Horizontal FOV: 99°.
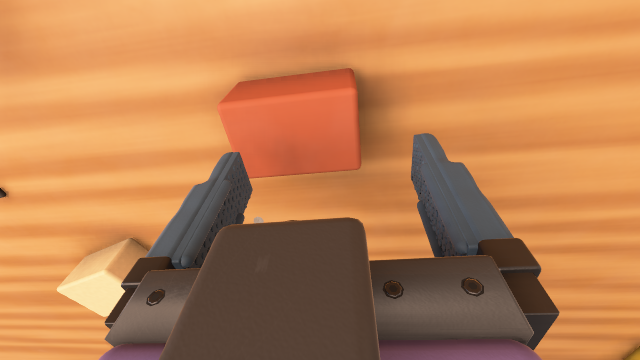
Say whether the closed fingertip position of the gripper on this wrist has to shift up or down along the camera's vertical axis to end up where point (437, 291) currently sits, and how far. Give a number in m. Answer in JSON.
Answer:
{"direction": "down", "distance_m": 0.035}

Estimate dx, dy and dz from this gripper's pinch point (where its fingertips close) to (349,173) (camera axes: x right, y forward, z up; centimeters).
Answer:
(2.4, 10.2, -0.3)

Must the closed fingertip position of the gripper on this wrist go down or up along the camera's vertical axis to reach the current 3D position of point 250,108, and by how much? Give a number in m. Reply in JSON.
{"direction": "up", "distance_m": 0.036}

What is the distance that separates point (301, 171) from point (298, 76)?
2.71 inches

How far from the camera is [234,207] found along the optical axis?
14.1 centimetres

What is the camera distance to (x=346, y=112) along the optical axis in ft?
0.564

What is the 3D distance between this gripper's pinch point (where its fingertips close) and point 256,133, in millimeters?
57

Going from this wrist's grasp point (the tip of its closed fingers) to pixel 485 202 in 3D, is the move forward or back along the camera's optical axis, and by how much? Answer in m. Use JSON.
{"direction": "back", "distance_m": 0.061}

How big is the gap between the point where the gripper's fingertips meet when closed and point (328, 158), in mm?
35

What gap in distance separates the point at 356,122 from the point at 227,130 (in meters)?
0.085

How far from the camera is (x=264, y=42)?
196 mm

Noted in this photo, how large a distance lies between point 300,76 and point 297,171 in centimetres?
6.8

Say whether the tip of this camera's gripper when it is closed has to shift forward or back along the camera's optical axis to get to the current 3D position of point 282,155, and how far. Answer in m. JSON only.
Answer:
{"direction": "forward", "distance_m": 0.035}

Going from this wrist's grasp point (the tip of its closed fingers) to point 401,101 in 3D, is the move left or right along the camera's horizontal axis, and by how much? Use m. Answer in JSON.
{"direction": "right", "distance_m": 0.060}

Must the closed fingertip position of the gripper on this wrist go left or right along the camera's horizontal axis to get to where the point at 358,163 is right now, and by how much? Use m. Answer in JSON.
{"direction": "right", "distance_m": 0.023}

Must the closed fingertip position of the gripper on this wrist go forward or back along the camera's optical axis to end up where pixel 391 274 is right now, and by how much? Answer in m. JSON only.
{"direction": "back", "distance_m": 0.089}

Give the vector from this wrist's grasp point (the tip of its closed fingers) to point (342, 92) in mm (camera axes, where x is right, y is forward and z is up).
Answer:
(10, 7, 43)

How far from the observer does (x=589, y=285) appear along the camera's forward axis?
0.341 m

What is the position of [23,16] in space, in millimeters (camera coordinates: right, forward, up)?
(-209, 194, 115)

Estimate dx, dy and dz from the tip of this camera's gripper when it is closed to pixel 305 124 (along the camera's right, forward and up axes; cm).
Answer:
(-1.3, 2.0, 2.7)
